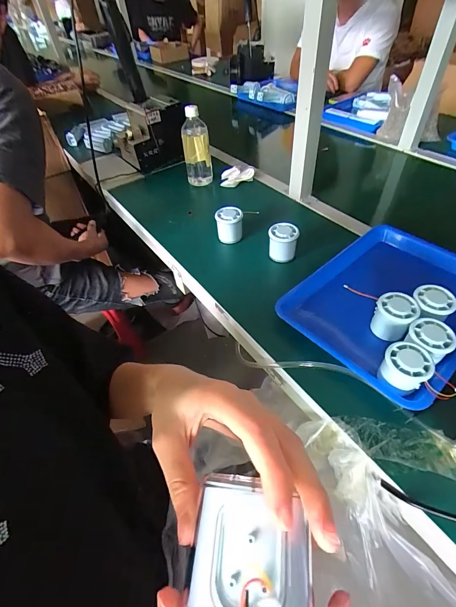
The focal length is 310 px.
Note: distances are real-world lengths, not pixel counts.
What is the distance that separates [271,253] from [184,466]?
1.677ft

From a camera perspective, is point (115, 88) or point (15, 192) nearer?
point (15, 192)

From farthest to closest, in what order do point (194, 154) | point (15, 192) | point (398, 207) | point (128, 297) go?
1. point (398, 207)
2. point (128, 297)
3. point (194, 154)
4. point (15, 192)

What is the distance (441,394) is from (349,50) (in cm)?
178.9

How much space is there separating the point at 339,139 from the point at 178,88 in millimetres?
1333

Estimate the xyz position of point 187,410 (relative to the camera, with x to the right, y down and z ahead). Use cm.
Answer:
(-2.6, 6.8, 19.8)

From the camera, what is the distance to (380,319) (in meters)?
0.474

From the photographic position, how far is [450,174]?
3.145 ft

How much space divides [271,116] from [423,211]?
717 millimetres

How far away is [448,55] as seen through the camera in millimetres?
830

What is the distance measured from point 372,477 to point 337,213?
0.540 m

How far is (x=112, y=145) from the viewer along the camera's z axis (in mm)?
1079

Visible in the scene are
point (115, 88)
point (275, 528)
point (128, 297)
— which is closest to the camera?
point (275, 528)

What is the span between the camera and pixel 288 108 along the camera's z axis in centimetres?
122.6

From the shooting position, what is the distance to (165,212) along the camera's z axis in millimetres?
795

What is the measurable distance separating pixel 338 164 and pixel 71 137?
0.953m

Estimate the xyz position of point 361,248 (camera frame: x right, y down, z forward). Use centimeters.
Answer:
(26.5, -10.8, 62.0)

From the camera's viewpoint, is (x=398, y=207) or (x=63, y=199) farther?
(x=63, y=199)

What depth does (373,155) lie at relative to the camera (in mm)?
1050

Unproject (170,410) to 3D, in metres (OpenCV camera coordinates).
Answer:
(-0.037, 0.070, 0.203)

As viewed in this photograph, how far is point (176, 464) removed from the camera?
0.182 metres

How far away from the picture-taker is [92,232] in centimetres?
86.5

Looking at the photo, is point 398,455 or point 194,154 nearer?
point 398,455
